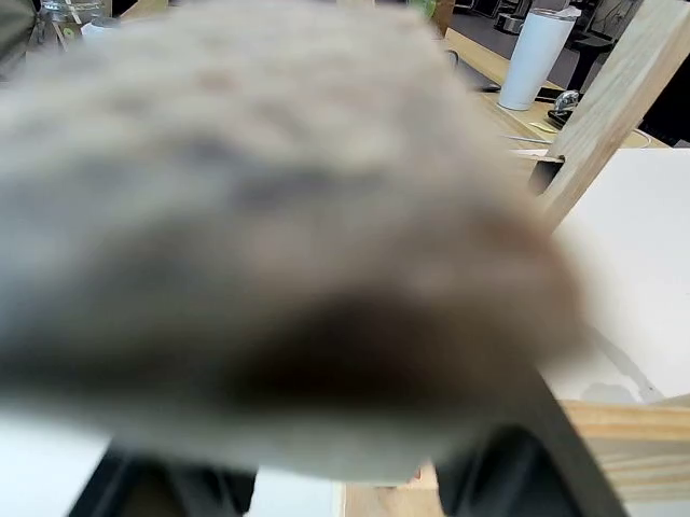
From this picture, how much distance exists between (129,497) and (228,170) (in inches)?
2.35

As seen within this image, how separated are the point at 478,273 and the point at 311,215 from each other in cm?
3.5

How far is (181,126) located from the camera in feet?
0.235

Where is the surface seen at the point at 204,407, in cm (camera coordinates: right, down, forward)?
(-2.3, 2.3, 5.4)

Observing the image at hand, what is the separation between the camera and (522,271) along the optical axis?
0.067 m

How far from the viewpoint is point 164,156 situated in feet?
0.220

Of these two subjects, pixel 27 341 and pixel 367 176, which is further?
pixel 367 176

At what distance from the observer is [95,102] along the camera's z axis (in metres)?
0.073

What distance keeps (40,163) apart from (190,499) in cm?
7.3

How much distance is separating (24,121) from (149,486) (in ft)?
0.253

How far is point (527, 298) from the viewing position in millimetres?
65

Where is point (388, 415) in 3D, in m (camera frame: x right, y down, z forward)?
(0.008, 0.026, 0.057)

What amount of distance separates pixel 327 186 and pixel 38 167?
0.182 feet

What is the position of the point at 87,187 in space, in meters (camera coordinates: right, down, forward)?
(-0.048, -0.015, 0.062)

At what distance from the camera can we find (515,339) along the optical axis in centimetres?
6.1

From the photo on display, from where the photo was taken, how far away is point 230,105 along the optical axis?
7.7cm

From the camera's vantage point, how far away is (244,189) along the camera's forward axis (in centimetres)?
6.6

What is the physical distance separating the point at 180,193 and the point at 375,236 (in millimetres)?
39

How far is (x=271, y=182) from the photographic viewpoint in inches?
2.65
